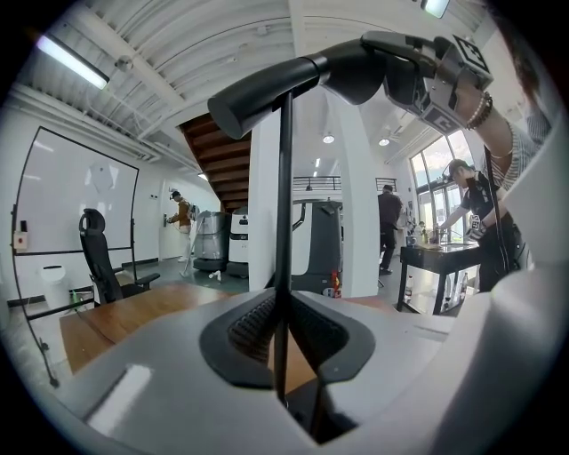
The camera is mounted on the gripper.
Q1. distance camera the spot at pixel column 349, row 158
Reply in plain English.
A1. The distance from the camera to the spot at pixel column 349, row 158 comes out to 0.92 m.

Q2. distance camera the spot at pixel column 273, row 226
Reply in plain English.
A2. The distance from the camera to the spot at pixel column 273, row 226 comes out to 1.79 m.

Q3. distance camera the spot at pixel column 325, row 145
Reply in plain English.
A3. The distance from the camera to the spot at pixel column 325, row 145 comes out to 5.32 m.

Q4. distance camera the spot at pixel column 378, row 163
Reply in plain English.
A4. The distance from the camera to the spot at pixel column 378, row 163 comes out to 6.46 m.

Q5. distance camera the spot at pixel column 302, row 195
Reply in plain English.
A5. The distance from the camera to the spot at pixel column 302, row 195 comes out to 6.20 m.

Q6. distance camera the spot at pixel column 375, row 298
Reply in plain English.
A6. The distance from the camera to the spot at pixel column 375, row 298 comes out to 0.45 m.

Q7. Depth estimate for the spot at pixel column 258, row 251, please. Reply in plain English.
A7. The distance from the camera to the spot at pixel column 258, row 251 comes out to 1.21 m.

Q8. What's the as-the-crow-flies distance from the spot at pixel column 302, row 195 to the spot at pixel column 349, row 158? Reply in plain English.
A8. The estimated distance from the spot at pixel column 349, row 158 to the spot at pixel column 302, row 195 is 5.37 m.

